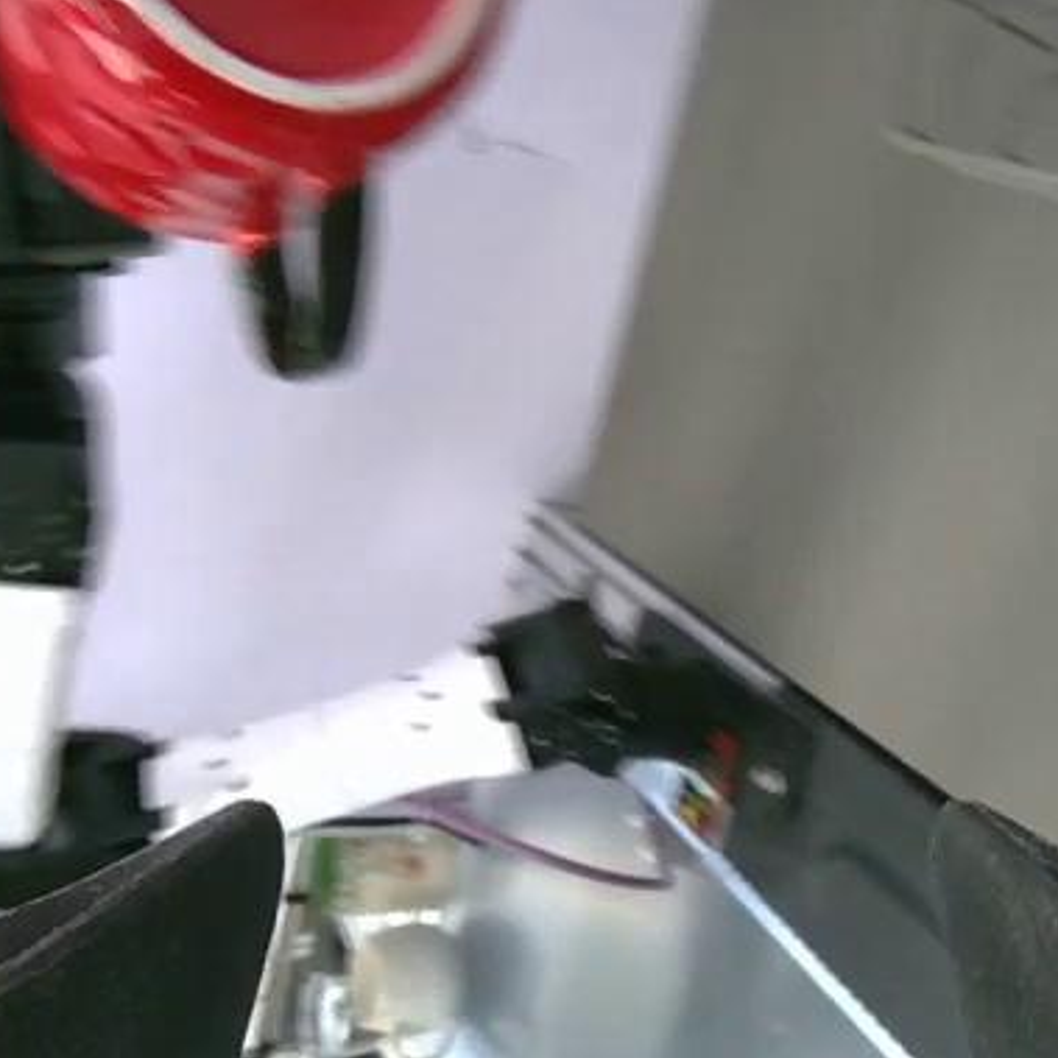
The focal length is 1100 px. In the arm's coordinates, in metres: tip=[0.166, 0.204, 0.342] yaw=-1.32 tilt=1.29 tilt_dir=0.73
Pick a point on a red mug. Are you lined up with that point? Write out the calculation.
Red mug: pixel (219, 85)
Where the gripper would land, going straight down: right of the image
Offset right in the image ≈ -0.041 m
Offset up in the image ≈ 0.117 m
Image right, in the arm's axes = (cos(yaw), sin(yaw)) = (cos(-1.32), sin(-1.32)) = (0.248, -0.969)
Image up, in the arm's axes = (-sin(yaw), cos(yaw)) = (0.969, 0.248)
Move = offset right × image right + offset up × image up = -0.041 × (0.248, -0.969) + 0.117 × (0.969, 0.248) = (0.103, 0.069) m
Goal = tip + move = (0.166, 0.204) + (0.103, 0.069) = (0.269, 0.273) m
Distance to move = √(0.103² + 0.069²) = 0.124 m
Lined up (within 0.02 m)? 0.124 ≥ 0.02, so no
